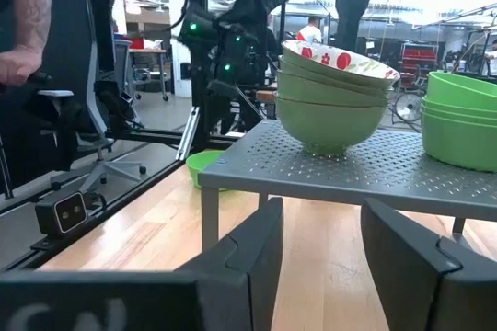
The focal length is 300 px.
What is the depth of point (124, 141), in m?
0.913
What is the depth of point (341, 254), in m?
0.424
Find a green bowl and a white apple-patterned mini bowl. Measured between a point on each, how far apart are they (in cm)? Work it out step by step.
Green bowl: at (473, 146), depth ≈ 28.4 cm
White apple-patterned mini bowl: at (316, 62), depth ≈ 26.6 cm
Difference in the image plane ≈ 16.9 cm
Depth difference = 28.4 - 26.6 = 1.8 cm
Distance = √(difference in the image plane² + depth difference²) = √(16.9² + 1.8²) = 17.0 cm
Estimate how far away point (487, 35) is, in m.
2.977
